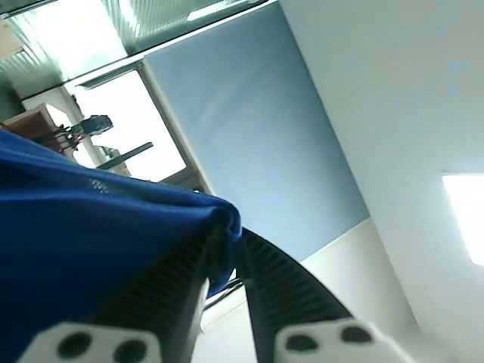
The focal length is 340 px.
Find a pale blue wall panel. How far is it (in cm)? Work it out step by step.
Position in the image: (256, 128)
Opposite edges: (210, 29), (308, 256)
Span in pixels = √((308 − 210)² + (256 − 29)²) = 247 px
Actual span ≈ 185.3 cm
Distance = focal length × actual span ÷ span in pixels = 340 × 185.3 ÷ 247 = 255.1 cm
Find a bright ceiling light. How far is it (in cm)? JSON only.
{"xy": [464, 216], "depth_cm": 173.4}
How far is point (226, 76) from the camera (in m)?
2.51
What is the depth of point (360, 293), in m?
2.78
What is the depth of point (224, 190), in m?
2.56
